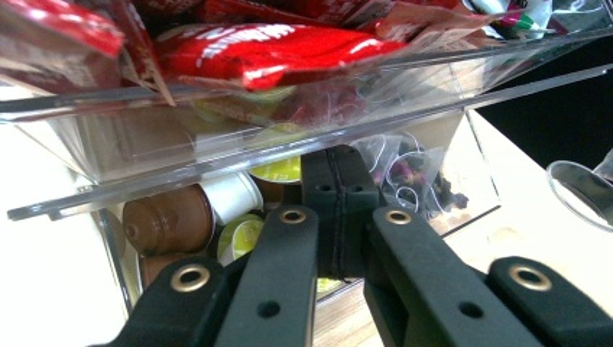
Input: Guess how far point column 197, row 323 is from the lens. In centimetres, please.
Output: 5.0 centimeters
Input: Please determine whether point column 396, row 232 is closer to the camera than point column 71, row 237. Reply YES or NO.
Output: YES
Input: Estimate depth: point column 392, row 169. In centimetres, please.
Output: 25.3 centimeters
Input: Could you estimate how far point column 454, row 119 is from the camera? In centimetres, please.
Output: 26.2 centimeters
